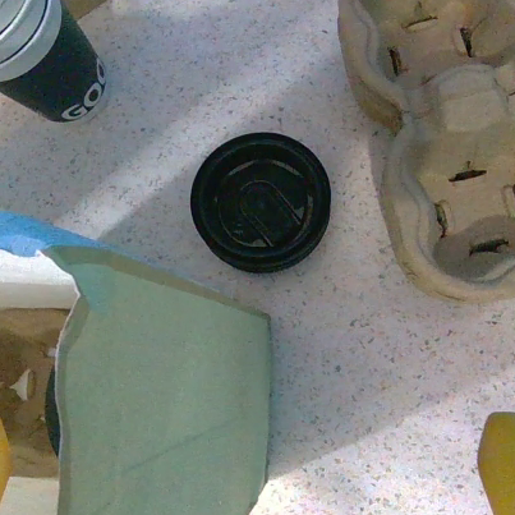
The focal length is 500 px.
If someone looked at this image through the back of the sheet, on which side of the empty cardboard cup carrier would they see the loose black lid, left or right? -> right
From the camera's view, which side of the empty cardboard cup carrier should I push, right or left, to slide it toward the loose black lid? -> right
To remove the part of the bag at [162, 417] from the shot by discarding one half, left or right, which half goes? -> left
